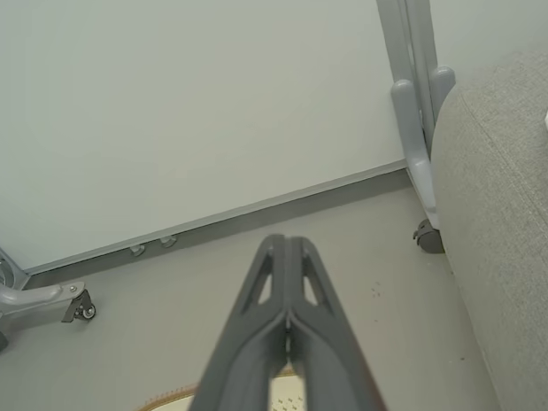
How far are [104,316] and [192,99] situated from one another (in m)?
0.51

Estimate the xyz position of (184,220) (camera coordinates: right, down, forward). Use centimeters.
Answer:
(-19.5, 3.3, 95.1)

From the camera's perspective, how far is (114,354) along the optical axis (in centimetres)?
83.1

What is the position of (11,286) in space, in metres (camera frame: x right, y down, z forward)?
(-0.627, 0.194, 1.023)

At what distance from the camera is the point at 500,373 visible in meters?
0.37

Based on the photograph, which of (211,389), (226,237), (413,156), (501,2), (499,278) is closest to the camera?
(211,389)

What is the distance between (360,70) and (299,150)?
0.605 feet

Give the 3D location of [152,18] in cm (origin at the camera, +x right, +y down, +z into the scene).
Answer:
(-19.7, -30.5, 70.9)

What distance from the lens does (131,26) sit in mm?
718

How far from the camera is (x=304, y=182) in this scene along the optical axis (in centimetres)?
88.7

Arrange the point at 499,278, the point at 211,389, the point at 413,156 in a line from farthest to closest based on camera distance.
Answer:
the point at 413,156 > the point at 499,278 > the point at 211,389

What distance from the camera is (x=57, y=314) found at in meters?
1.01

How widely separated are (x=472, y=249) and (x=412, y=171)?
16.59 inches

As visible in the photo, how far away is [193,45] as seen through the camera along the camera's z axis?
2.411 ft

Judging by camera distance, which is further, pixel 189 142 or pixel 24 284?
pixel 24 284

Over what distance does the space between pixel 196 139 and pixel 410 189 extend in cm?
43.9

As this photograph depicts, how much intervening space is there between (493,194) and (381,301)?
0.38 meters

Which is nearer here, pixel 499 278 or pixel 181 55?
pixel 499 278

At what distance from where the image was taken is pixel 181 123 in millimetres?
818

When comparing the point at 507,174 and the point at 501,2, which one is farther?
the point at 501,2

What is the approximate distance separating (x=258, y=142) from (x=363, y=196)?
0.26 metres

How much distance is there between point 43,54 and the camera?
748 mm

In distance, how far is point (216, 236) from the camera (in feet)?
3.31
